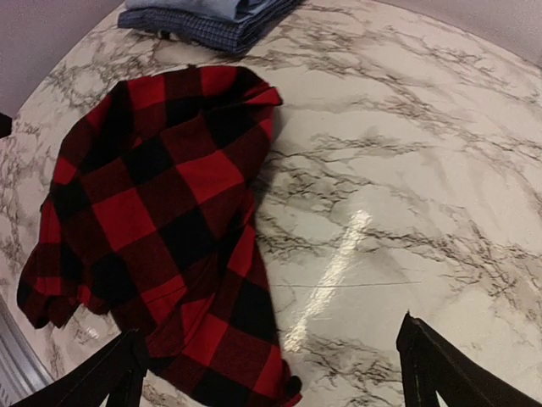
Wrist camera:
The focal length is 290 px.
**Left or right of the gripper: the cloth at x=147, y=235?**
left

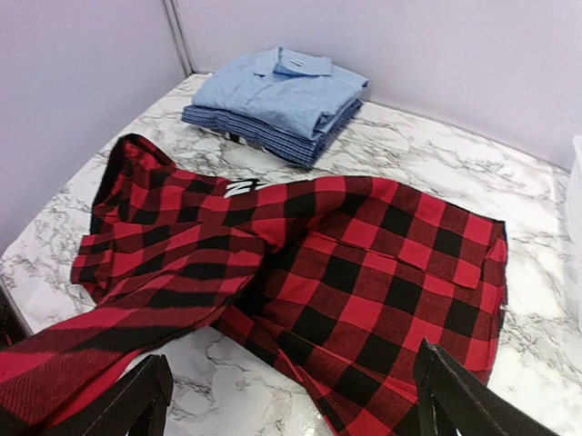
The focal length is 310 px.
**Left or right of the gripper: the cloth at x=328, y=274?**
right

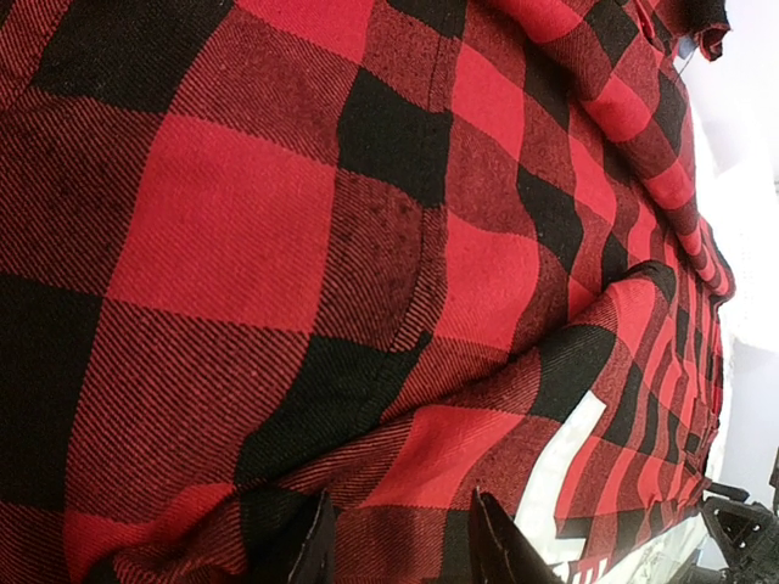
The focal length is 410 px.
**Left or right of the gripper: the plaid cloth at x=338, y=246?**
left

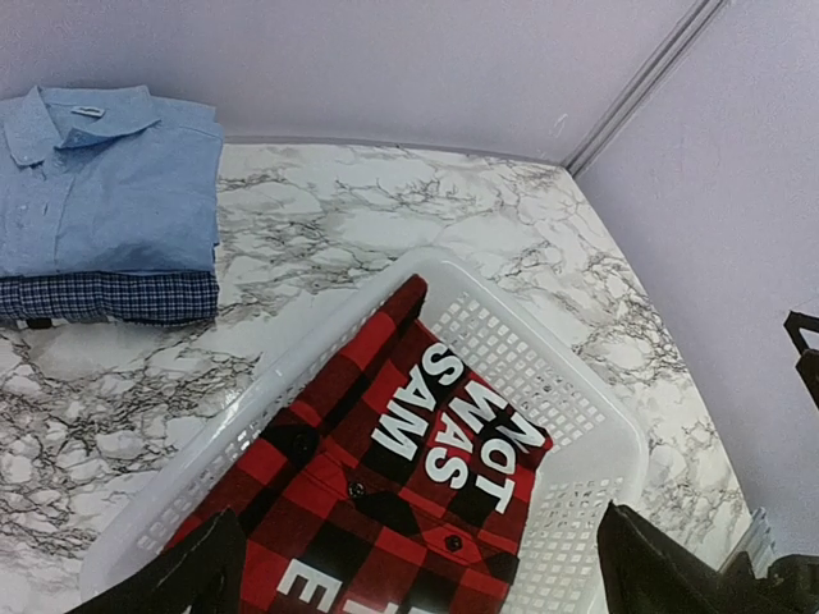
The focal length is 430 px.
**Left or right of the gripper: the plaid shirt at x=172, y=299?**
left

